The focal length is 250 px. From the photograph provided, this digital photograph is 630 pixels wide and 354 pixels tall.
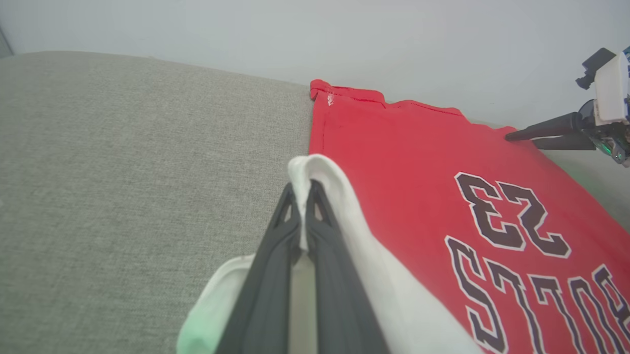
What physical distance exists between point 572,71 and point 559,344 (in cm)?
66.9

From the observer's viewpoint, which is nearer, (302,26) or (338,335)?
(338,335)

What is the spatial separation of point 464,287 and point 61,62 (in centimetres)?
45.9

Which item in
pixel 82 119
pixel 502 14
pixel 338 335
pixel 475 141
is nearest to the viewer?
pixel 338 335

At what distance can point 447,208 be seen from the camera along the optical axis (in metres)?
0.214

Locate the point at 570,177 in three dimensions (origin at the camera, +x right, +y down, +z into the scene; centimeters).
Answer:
(33.6, 0.1, 31.5)

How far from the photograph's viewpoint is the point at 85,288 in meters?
0.120

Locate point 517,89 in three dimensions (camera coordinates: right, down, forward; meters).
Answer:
(0.465, -0.201, 0.555)

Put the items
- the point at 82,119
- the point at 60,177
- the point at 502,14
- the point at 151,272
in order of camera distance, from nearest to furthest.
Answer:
1. the point at 151,272
2. the point at 60,177
3. the point at 82,119
4. the point at 502,14

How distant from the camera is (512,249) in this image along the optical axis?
0.647 feet

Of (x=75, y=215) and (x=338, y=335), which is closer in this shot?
(x=338, y=335)

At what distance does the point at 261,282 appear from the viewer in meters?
0.063

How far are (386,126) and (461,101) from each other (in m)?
0.388

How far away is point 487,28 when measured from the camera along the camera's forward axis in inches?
18.29

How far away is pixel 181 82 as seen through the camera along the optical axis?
11.36 inches

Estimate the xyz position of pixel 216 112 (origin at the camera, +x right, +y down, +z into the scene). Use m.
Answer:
(-0.099, -0.065, 0.248)

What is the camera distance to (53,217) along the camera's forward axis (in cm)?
13.9

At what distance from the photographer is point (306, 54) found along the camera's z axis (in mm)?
485

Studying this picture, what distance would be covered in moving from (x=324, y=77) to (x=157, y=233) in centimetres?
45.8

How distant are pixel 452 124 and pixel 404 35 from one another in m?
0.230

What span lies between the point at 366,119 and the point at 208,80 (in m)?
0.202

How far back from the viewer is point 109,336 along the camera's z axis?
4.30 inches

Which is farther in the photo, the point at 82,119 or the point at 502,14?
the point at 502,14
